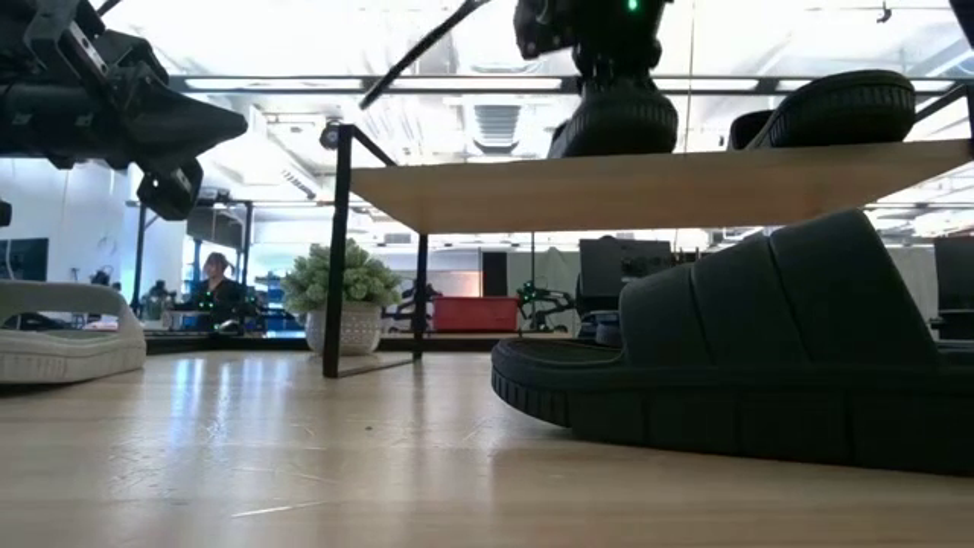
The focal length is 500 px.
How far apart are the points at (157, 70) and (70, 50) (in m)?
0.11
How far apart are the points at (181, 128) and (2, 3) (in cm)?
16.1
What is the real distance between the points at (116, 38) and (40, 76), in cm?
6.2
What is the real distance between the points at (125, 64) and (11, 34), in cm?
7.2
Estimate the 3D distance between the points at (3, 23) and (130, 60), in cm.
7.9
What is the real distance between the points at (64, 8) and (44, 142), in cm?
10.9
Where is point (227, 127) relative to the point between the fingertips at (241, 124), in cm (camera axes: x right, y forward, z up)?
-0.6, -0.9, -0.5
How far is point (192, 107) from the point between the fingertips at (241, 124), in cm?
3.5
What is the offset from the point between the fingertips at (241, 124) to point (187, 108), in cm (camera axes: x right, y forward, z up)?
-3.4, -1.5, 0.7
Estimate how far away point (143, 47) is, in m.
0.41
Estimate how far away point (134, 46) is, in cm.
40.5
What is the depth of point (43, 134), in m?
0.37
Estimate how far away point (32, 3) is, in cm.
38.7
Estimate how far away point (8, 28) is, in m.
0.37
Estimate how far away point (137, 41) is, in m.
0.40
